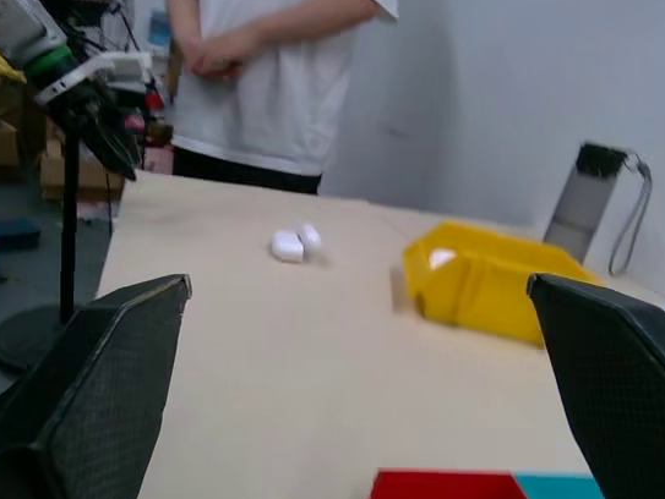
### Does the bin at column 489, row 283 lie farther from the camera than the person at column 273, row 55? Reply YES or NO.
NO.

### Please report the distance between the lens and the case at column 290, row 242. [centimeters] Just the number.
57.6

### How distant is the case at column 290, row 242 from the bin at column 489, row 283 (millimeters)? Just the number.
230

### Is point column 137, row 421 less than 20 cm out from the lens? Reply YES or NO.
YES.

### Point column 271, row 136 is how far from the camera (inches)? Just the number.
38.0

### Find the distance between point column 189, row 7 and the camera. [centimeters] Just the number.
92.5

